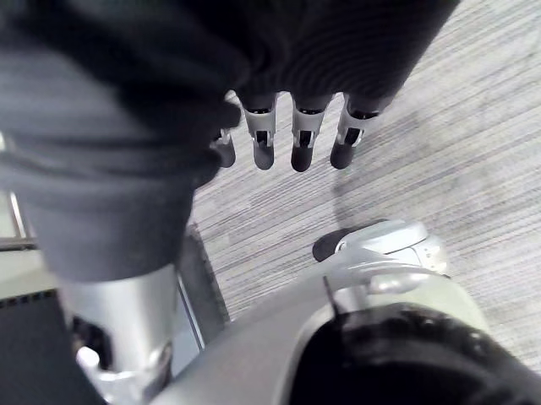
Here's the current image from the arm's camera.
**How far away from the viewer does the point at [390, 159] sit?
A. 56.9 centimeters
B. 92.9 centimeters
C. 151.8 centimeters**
A

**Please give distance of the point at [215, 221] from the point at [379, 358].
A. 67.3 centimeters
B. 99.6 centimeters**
A

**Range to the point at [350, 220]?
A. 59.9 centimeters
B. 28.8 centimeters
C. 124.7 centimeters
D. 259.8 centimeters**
A

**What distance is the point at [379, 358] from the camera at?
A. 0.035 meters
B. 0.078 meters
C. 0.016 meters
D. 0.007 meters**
B

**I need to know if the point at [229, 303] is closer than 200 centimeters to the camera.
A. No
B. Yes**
B

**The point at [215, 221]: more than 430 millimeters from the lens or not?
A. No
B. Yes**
B

